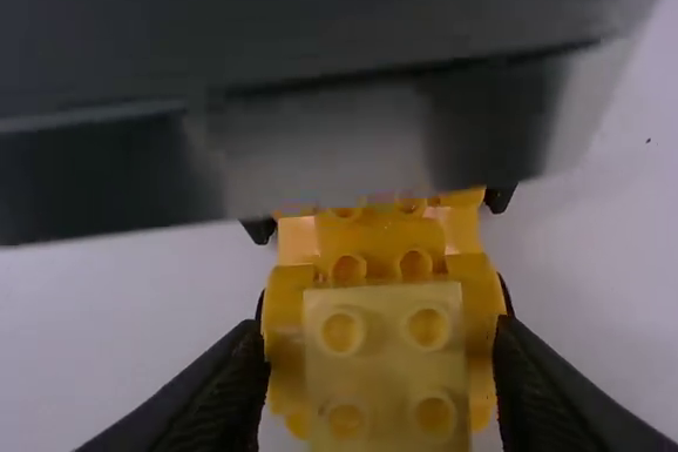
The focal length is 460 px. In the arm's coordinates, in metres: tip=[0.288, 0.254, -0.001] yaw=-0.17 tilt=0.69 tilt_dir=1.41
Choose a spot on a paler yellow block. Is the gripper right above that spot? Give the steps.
Paler yellow block: pixel (384, 345)
Going straight down, the gripper lands at: (380, 344)
Gap right in the picture ≈ 0.001 m
Gap up in the picture ≈ 0.000 m
Picture right, in the arm's axes = (cos(yaw), sin(yaw)) = (cos(-0.17), sin(-0.17)) = (0.986, -0.169)
Picture up, in the arm's axes = (-sin(yaw), cos(yaw)) = (0.169, 0.986)
Move = gap right · picture right + gap up · picture up = 0.001 · (0.986, -0.169) + 0.000 · (0.169, 0.986) = (0.001, 0.000) m
Target = tip + move = (0.288, 0.254) + (0.001, 0.000) = (0.289, 0.254) m
Distance to move = √(0.001² + 0.000²) = 0.001 m
Lined up (within 0.02 m)? 0.001 < 0.02, so yes
